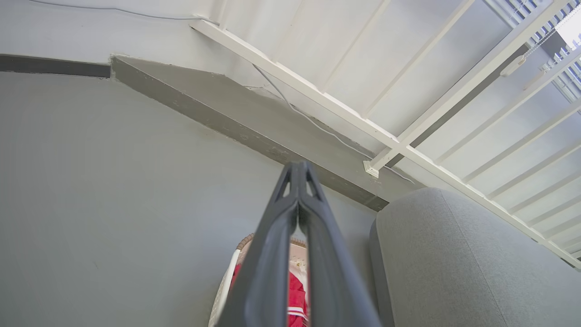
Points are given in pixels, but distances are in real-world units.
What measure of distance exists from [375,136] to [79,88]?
3.132 ft

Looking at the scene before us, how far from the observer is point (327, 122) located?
3.527ft

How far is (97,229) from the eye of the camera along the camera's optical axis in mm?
408

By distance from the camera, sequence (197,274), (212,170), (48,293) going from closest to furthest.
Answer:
1. (48,293)
2. (197,274)
3. (212,170)

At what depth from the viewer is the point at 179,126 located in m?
0.682

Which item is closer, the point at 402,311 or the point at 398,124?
the point at 402,311

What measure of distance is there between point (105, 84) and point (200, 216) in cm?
50.2

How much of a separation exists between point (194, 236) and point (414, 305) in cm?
50.4

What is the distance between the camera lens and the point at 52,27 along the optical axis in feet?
1.640

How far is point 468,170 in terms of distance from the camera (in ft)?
3.238

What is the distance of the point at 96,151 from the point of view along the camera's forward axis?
501mm

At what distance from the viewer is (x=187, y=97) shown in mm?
691

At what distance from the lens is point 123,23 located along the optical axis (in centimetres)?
57.9

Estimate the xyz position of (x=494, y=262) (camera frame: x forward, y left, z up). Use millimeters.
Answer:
(432, -422, -218)

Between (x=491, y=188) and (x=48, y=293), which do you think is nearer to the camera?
(x=48, y=293)

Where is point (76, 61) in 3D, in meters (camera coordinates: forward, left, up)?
(0.585, 0.586, 0.260)

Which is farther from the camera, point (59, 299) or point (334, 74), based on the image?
point (334, 74)

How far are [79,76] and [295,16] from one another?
2.122ft

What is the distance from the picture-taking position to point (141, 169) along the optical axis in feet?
1.744

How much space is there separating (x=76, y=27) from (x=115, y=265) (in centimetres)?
58.3

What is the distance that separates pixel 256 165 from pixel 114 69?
0.518m

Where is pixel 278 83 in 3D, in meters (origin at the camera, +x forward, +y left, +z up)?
(0.961, 0.043, 0.315)

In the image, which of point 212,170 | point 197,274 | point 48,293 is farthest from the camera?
point 212,170
